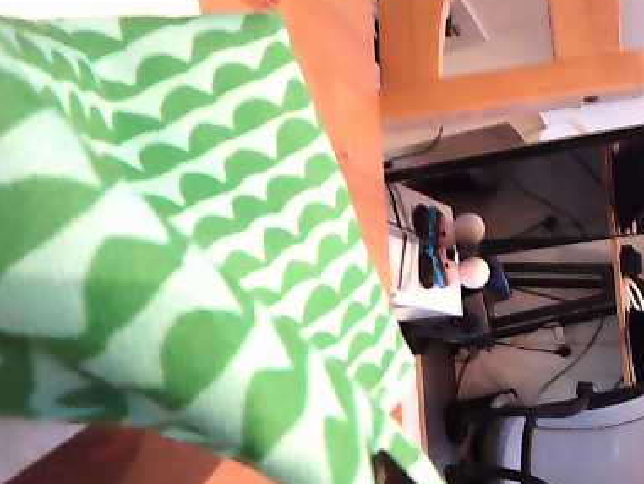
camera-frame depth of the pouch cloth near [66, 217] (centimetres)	9.4
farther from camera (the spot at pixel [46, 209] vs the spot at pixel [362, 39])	spot at pixel [362, 39]
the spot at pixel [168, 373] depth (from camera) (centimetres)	9.6
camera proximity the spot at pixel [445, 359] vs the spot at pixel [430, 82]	spot at pixel [430, 82]
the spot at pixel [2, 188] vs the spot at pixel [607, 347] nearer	spot at pixel [2, 188]
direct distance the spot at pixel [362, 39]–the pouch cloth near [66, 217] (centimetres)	44.5
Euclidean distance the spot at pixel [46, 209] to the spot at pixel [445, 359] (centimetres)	324.7
